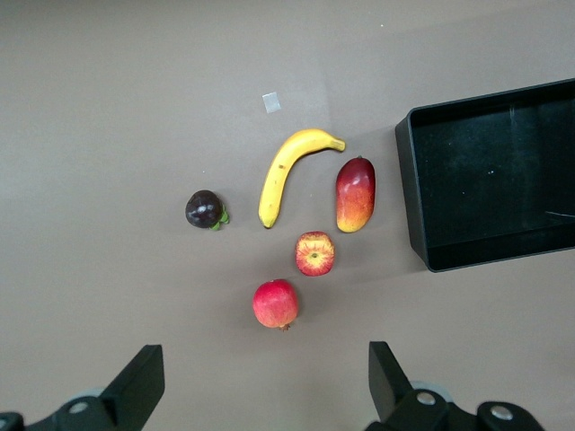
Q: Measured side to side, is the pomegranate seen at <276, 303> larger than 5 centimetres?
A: Yes.
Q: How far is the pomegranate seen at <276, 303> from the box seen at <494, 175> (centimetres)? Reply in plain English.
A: The distance of the pomegranate seen at <276, 303> from the box seen at <494, 175> is about 42.6 centimetres.
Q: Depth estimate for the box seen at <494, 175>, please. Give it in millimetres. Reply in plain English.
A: Measured from the camera, the box seen at <494, 175> is 588 millimetres away.
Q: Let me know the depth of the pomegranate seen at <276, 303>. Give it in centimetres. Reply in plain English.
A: In this image, the depth of the pomegranate seen at <276, 303> is roughly 55.7 centimetres.
